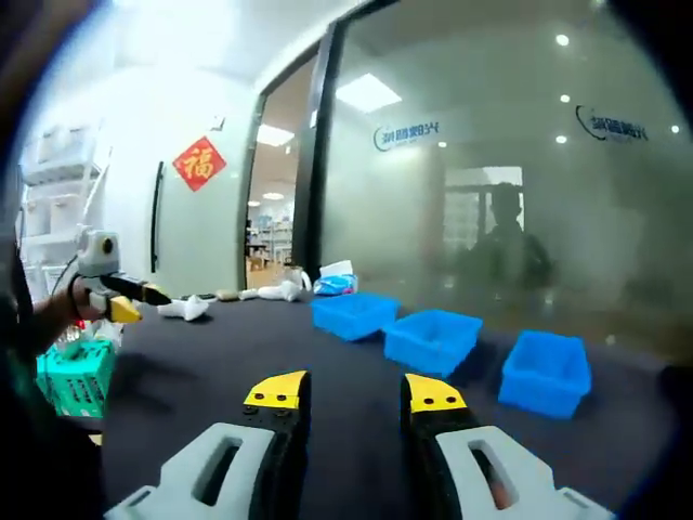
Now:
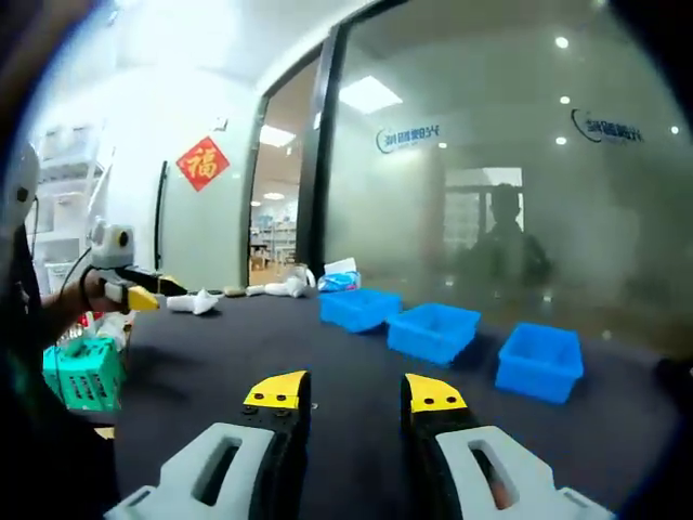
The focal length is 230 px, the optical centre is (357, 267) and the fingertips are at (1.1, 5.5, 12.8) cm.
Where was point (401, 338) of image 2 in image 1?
[398, 348]
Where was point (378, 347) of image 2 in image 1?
[374, 356]
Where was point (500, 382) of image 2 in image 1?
[504, 397]
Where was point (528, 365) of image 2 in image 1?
[533, 380]
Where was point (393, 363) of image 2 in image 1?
[390, 372]
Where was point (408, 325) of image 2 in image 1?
[405, 334]
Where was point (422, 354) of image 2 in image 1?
[420, 365]
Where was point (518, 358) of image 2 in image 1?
[522, 371]
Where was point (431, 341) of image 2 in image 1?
[429, 352]
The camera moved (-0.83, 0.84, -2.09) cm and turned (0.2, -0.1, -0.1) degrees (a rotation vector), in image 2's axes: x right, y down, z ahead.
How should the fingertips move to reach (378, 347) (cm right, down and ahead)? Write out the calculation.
Same point in image 1: (374, 356)
Lens distortion: small
With the camera's turn undone = (374, 356) rotated by (-0.2, 0.1, 0.1) degrees = (374, 357)
Shift in y = 357 − 347 = 10 px
Pixels from centre = 357 − 267 = 90 px
Depth = (focal length × move down − pixels from centre × move ahead) / shift = (230 × 0.84 − 90 × (-2.09)) / 10 = (193.2 − (-188.1)) / 10 = 381.3 / 10 = 38.1 cm
Right of the camera ≈ 3.7 cm
Down from the camera ≈ 13.9 cm
From the fingertips = (right, down, depth) − fingertips = (3.7, 13.9, 38.1) − (1.1, 5.5, 12.8) = (2.6, 8.4, 25.3) cm
Would the fingertips close on that exact spot? no
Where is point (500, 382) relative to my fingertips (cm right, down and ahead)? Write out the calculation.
Same point in image 1: (504, 397)
Lens distortion: too large to triangulate
Depth ≈ 22.8 cm
Right of the camera ≈ 18.7 cm
Down from the camera ≈ 15.1 cm
From the fingertips = (right, down, depth) − fingertips = (18.7, 15.1, 22.8) − (1.1, 5.5, 12.8) = (17.6, 9.6, 10.0) cm
Would the fingertips close on that exact spot? no
